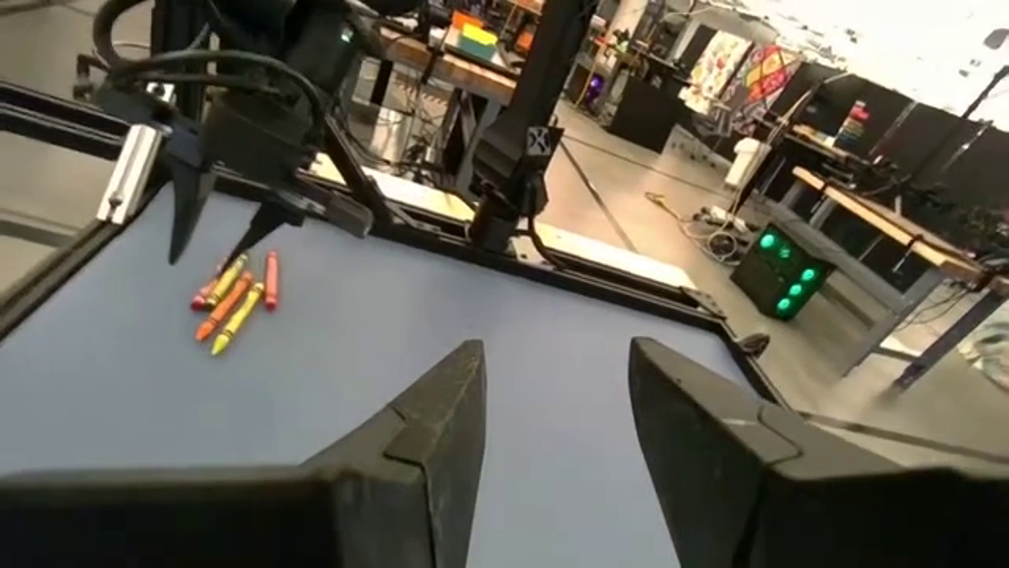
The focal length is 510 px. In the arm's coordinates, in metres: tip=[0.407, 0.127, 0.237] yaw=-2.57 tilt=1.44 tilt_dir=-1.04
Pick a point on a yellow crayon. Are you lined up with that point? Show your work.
Yellow crayon: at (223, 340)
Spot straight below the gripper: below the picture
Error right in the picture ≈ -0.152 m
Error up in the picture ≈ 0.224 m
Picture right, in the arm's axes = (cos(yaw), sin(yaw)) = (cos(-2.57), sin(-2.57)) = (-0.841, -0.541)
Picture up, in the arm's axes = (-sin(yaw), cos(yaw)) = (0.541, -0.841)
Move = error right * picture right + error up * picture up = -0.152 * (-0.841, -0.541) + 0.224 * (0.541, -0.841) = (0.249, -0.106) m
New position = tip + move = (0.407, 0.127) + (0.249, -0.106) = (0.656, 0.021) m
Length of the move = sqrt(0.249^2 + (-0.106)^2) = 0.271 m
Lined up (within 0.02 m)? 0.271 >= 0.02, so no
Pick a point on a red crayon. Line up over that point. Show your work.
Red crayon: at (271, 254)
Spot straight below the gripper: below the picture
Error right in the picture ≈ -0.169 m
Error up in the picture ≈ 0.355 m
Picture right, in the arm's axes = (cos(yaw), sin(yaw)) = (cos(-2.57), sin(-2.57)) = (-0.841, -0.541)
Picture up, in the arm's axes = (-sin(yaw), cos(yaw)) = (0.541, -0.841)
Move = error right * picture right + error up * picture up = -0.169 * (-0.841, -0.541) + 0.355 * (0.541, -0.841) = (0.334, -0.207) m
New position = tip + move = (0.407, 0.127) + (0.334, -0.207) = (0.741, -0.080) m
Length of the move = sqrt(0.334^2 + (-0.207)^2) = 0.393 m
Already lined up (within 0.02 m)? 0.393 >= 0.02, so no
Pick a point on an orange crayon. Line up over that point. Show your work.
Orange crayon: at (223, 308)
Spot straight below the gripper: below the picture
Error right in the picture ≈ -0.168 m
Error up in the picture ≈ 0.257 m
Picture right, in the arm's axes = (cos(yaw), sin(yaw)) = (cos(-2.57), sin(-2.57)) = (-0.841, -0.541)
Picture up, in the arm's axes = (-sin(yaw), cos(yaw)) = (0.541, -0.841)
Move = error right * picture right + error up * picture up = -0.168 * (-0.841, -0.541) + 0.257 * (0.541, -0.841) = (0.280, -0.125) m
New position = tip + move = (0.407, 0.127) + (0.280, -0.125) = (0.687, 0.002) m
Length of the move = sqrt(0.280^2 + (-0.125)^2) = 0.307 m
Already lined up (within 0.02 m)? 0.307 >= 0.02, so no
